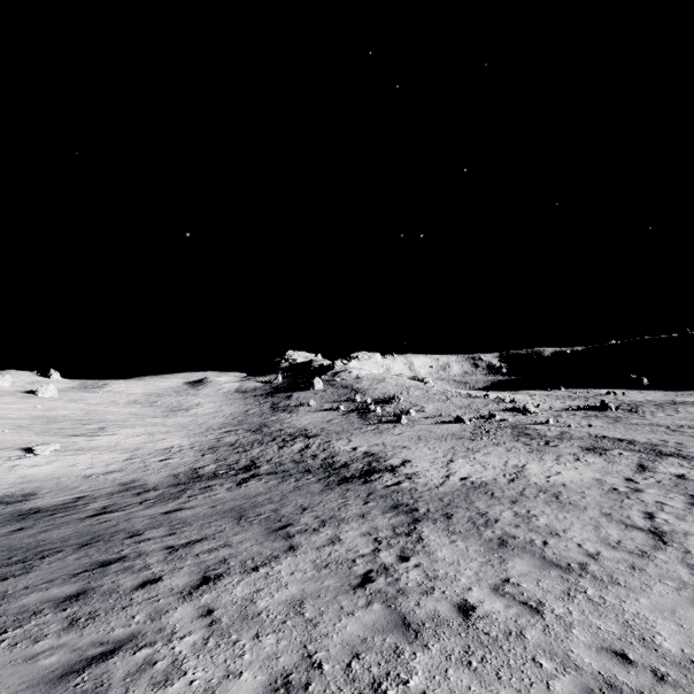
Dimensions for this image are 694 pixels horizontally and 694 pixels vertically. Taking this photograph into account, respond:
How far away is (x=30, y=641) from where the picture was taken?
5.25 m

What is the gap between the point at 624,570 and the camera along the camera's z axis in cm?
735

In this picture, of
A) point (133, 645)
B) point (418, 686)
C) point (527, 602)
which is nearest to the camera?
point (418, 686)

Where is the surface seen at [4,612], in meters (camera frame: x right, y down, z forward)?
(-5.60, 4.38, 6.14)

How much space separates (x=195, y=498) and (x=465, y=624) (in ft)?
45.2

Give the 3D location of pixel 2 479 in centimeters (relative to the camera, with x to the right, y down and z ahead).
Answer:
(-2084, 814, 2263)

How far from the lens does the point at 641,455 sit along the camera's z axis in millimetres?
21820

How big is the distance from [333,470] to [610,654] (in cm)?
1782

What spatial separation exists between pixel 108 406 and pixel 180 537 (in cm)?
7014

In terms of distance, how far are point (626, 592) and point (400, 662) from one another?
182 inches

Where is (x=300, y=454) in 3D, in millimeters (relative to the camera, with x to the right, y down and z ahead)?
(-3659, 8614, 29222)

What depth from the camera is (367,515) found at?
465 inches

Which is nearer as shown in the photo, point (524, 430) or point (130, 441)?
point (524, 430)

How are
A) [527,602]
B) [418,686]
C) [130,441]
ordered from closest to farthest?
[418,686]
[527,602]
[130,441]

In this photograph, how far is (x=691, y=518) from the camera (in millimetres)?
10678

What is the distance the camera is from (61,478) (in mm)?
23610

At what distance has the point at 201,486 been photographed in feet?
63.2

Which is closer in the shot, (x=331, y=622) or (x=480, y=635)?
(x=480, y=635)

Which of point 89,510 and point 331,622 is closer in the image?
point 331,622

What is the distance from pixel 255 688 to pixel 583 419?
48268 millimetres

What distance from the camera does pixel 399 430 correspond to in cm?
3970

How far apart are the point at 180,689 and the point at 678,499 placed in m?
16.1

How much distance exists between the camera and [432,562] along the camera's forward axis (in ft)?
25.9
